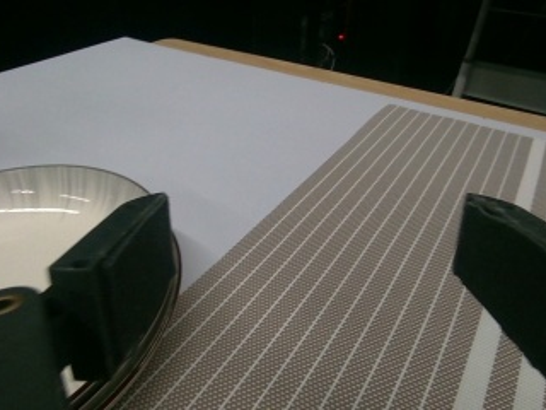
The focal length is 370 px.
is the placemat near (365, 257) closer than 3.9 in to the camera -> No
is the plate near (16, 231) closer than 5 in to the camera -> No
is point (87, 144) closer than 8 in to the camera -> No
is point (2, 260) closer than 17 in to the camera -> Yes
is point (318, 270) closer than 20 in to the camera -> Yes
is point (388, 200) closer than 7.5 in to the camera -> No
